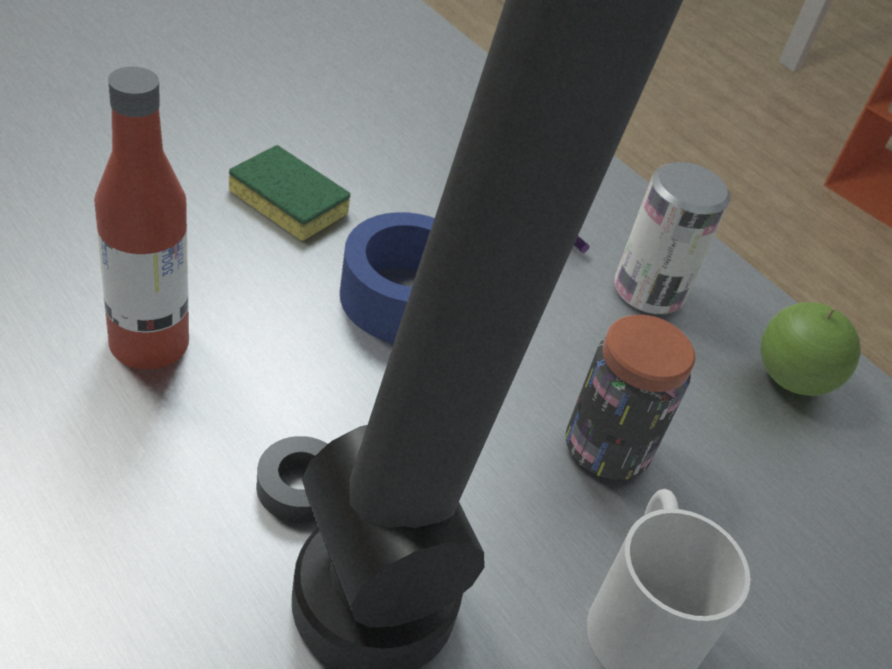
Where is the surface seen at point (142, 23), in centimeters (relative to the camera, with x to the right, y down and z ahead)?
(-32.5, -33.2, 110.8)

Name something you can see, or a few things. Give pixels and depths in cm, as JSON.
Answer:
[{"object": "sponge", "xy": [289, 192], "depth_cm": 91.0}, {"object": "jar", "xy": [630, 396], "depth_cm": 70.4}]

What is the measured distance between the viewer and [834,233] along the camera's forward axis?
2301 mm

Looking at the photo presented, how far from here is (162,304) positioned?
0.734 meters

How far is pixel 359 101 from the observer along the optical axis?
3.514 ft

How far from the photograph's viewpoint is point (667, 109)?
8.396ft

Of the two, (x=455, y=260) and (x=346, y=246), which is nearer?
(x=455, y=260)

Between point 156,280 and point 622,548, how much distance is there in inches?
14.20

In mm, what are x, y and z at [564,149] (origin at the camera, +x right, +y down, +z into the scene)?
(45, -71, 396)

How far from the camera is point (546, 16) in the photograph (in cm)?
36.7

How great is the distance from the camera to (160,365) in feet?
2.549

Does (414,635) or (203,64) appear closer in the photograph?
(414,635)

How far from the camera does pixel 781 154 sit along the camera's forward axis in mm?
2497

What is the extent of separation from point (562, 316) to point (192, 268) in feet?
1.033

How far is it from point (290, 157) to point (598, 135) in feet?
1.940

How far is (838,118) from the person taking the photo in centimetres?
266.2

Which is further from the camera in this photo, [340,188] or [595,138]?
[340,188]

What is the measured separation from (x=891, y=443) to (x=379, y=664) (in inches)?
18.81
